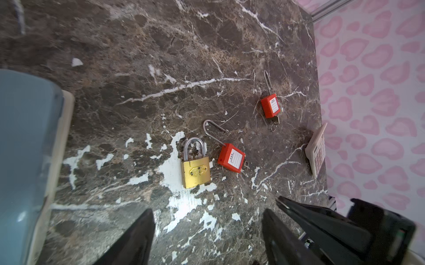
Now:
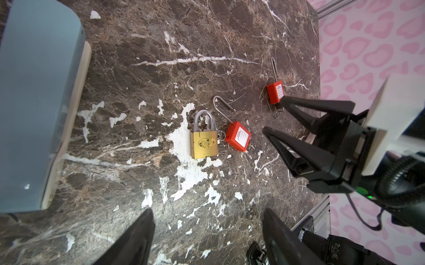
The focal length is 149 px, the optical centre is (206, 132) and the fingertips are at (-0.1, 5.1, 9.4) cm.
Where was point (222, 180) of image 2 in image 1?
[218, 204]
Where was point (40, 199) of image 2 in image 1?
[25, 256]
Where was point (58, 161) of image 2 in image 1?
[45, 212]
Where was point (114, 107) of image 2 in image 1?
[100, 149]
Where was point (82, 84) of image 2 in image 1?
[66, 133]
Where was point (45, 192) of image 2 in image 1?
[31, 247]
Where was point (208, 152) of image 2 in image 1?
[199, 180]
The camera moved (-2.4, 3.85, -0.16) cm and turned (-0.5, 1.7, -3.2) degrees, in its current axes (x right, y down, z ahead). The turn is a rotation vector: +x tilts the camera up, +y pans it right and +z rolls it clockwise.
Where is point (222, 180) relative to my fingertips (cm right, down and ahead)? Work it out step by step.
Match in image 1: (218, 204)
Lens distortion: small, but non-square pixels can throw off triangulation
Estimated depth: about 28.0 cm
Right of the camera: about 3.0 cm
Down from the camera: about 8.5 cm
Offset = (right, down, depth) - fingertips = (3.0, 8.5, 28.0) - (-0.1, 5.1, 9.4) = (3.1, 3.4, 18.6) cm
Would the fingertips close on that exact spot? no
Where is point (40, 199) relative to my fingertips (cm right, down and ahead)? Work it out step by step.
Match in image 1: (25, 256)
Lens distortion: small
With the camera's turn undone = (25, 256) rotated by (0.5, -1.7, 3.2) degrees = (8, 248)
Parallax in y = 248 - 199 = 49 px
Pixels from centre = 248 - 132 = 116 px
Depth = (focal length * move down - pixels from centre * move ahead) / parallax = (149 * 3.85 - 116 * (-0.16)) / 49 = (573.65 - (-18.56)) / 49 = 592.21 / 49 = 12.1 cm
Right of the camera: about -13.6 cm
Down from the camera: about 5.1 cm
Offset = (right, down, depth) - fingertips = (-13.6, 5.1, 12.1) - (-0.1, 5.1, 9.4) = (-13.5, 0.0, 2.7) cm
Would the fingertips close on that exact spot? no
